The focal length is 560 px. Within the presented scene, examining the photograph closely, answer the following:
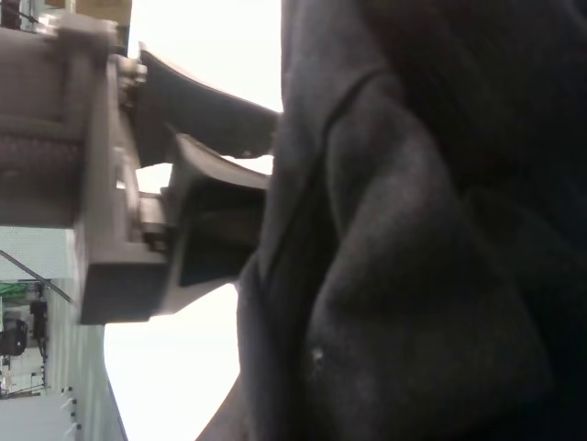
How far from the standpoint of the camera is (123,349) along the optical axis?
0.550 meters

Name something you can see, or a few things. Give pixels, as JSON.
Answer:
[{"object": "fabric", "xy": [412, 276]}]
